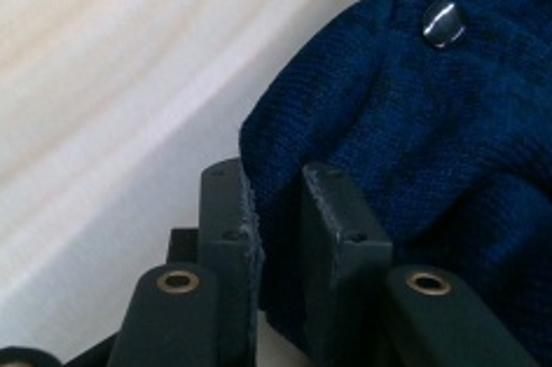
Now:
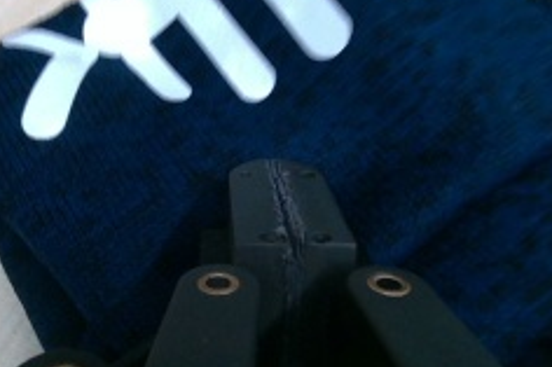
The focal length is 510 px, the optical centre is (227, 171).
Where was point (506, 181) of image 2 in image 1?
moved
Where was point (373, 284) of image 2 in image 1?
on the gripper
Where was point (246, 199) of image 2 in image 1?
on the gripper
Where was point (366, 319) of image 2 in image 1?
on the gripper
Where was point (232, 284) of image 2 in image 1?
on the gripper
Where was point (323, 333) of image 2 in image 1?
on the gripper
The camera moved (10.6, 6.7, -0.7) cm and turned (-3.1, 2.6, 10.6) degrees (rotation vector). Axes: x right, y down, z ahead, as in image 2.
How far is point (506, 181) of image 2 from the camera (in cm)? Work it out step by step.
Same point in image 1: it moved, so can't triangulate
Depth ~ 10.7 cm
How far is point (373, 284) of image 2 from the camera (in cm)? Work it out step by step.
Same point in image 1: it moves with the camera, so can't triangulate
Depth ~ 7.3 cm
